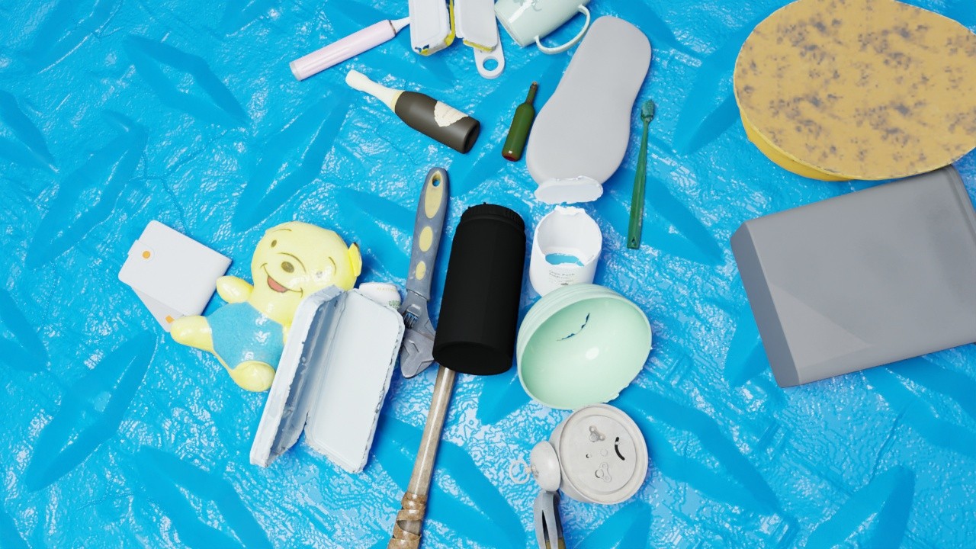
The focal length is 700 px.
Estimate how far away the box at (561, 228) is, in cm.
76.8
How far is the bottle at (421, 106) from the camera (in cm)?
88.2
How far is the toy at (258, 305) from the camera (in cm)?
83.1
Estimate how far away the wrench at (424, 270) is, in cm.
81.8
